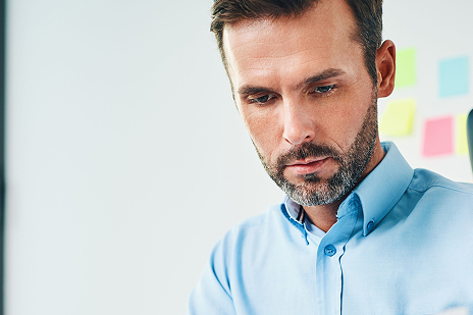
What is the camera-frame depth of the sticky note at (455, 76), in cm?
174.6
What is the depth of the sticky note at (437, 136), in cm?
176.1
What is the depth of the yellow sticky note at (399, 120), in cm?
182.2
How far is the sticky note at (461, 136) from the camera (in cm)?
172.8
